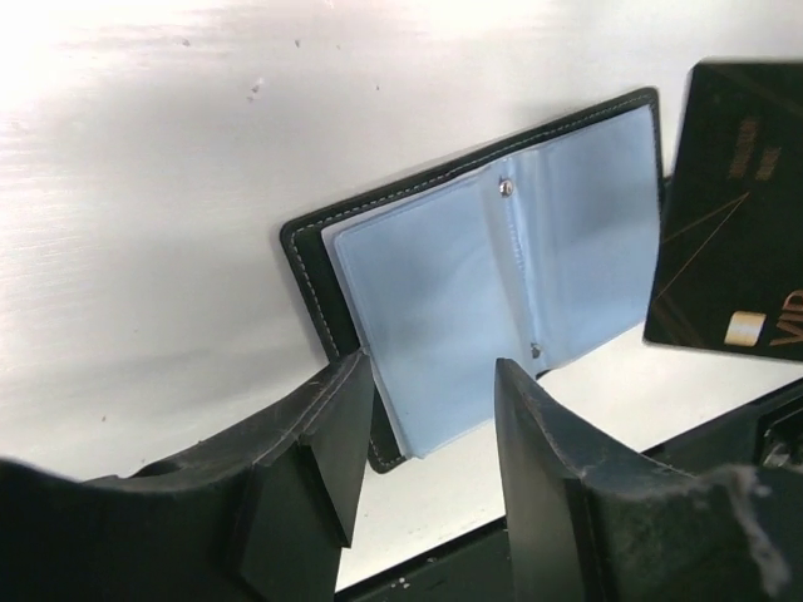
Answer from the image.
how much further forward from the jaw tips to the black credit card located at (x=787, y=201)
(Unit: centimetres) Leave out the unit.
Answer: 2.0
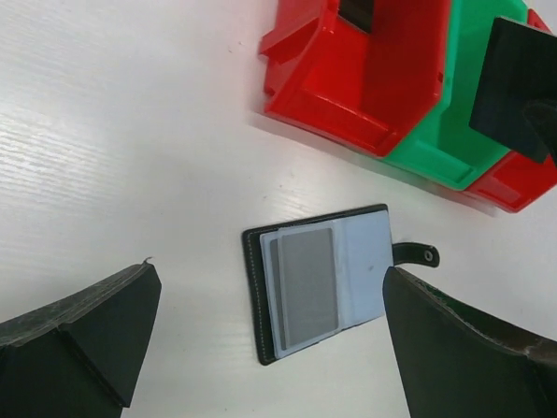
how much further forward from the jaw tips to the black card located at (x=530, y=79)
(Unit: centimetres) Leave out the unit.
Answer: 12.3
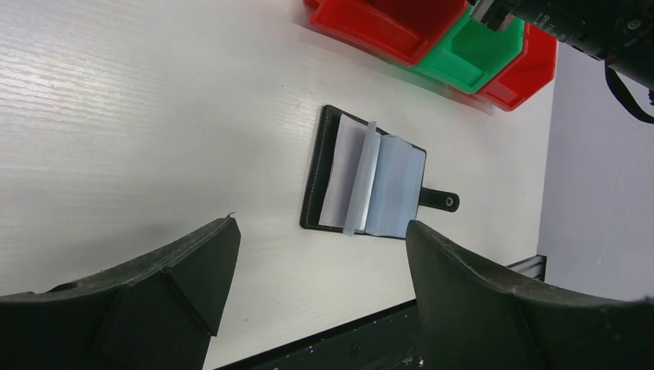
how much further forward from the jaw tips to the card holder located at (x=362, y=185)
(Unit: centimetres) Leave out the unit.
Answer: 11.1
